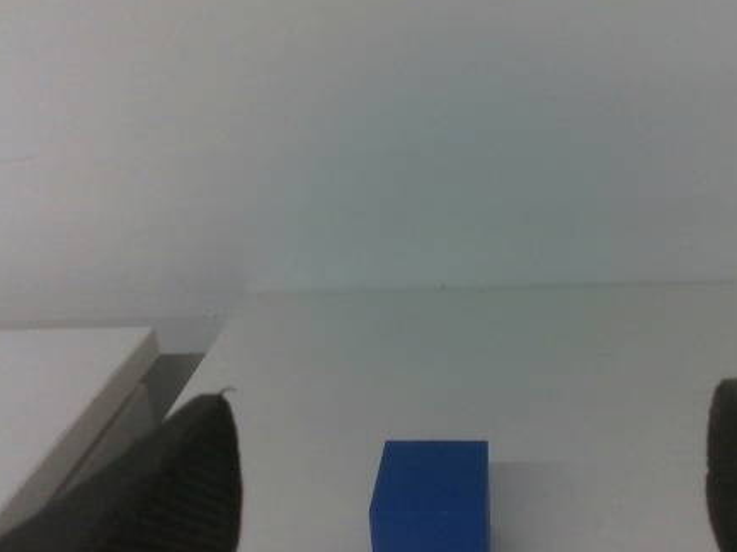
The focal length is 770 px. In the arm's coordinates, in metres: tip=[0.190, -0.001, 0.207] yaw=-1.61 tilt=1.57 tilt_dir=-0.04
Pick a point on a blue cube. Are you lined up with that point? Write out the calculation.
Blue cube: at (431, 494)
Spot straight below the gripper: below the picture
Gap right in the picture ~ -0.015 m
Gap up in the picture ~ 0.181 m
Picture right, in the arm's axes = (cos(yaw), sin(yaw)) = (cos(-1.61), sin(-1.61)) = (-0.039, -0.999)
Picture up, in the arm's axes = (-sin(yaw), cos(yaw)) = (0.999, -0.039)
Move = gap right * picture right + gap up * picture up = -0.015 * (-0.039, -0.999) + 0.181 * (0.999, -0.039) = (0.181, 0.008) m
New position = tip + move = (0.190, -0.001) + (0.181, 0.008) = (0.371, 0.007) m
Distance to move = sqrt(0.181**2 + 0.008**2) = 0.181 m
Lined up (within 0.02 m)? 0.181 >= 0.02, so no
